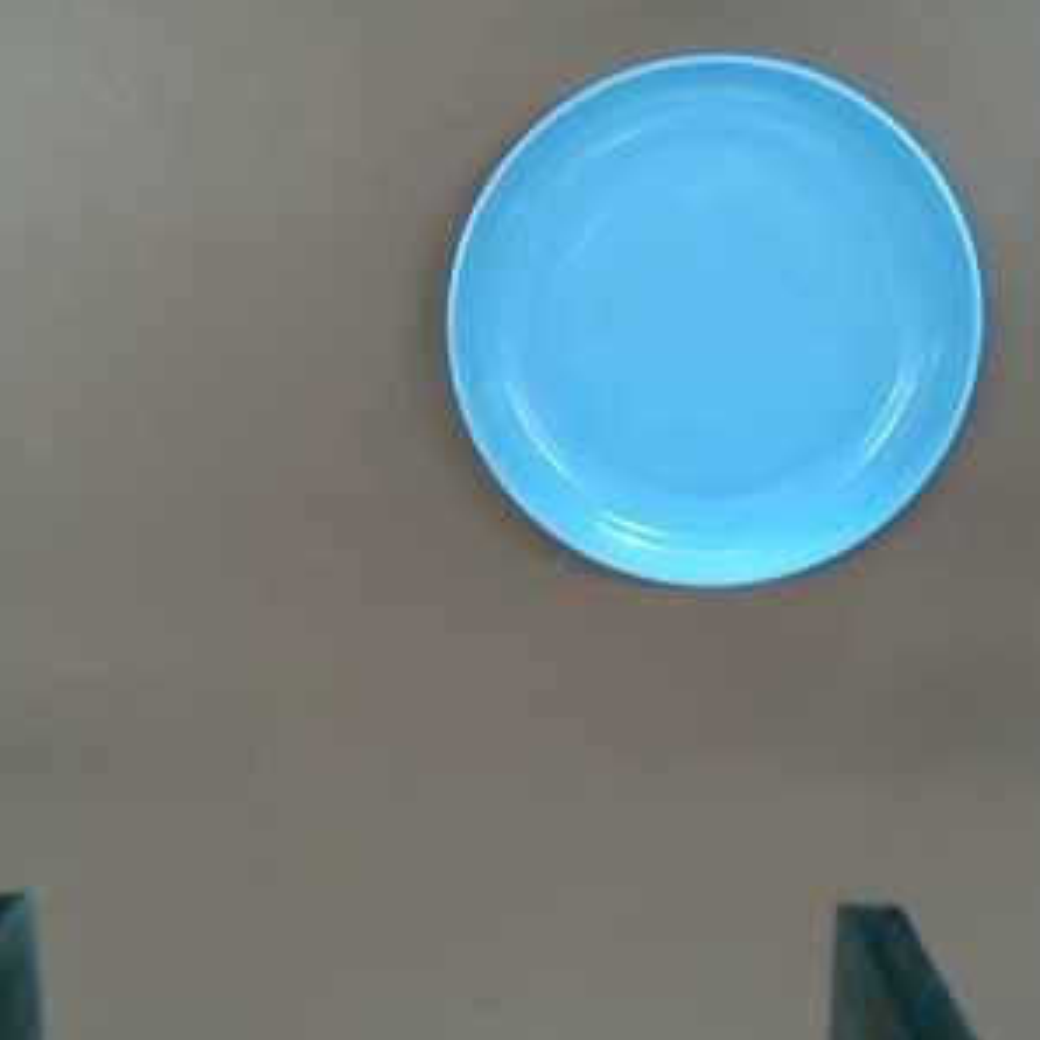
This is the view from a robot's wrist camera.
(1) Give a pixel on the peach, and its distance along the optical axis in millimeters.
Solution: Not found.
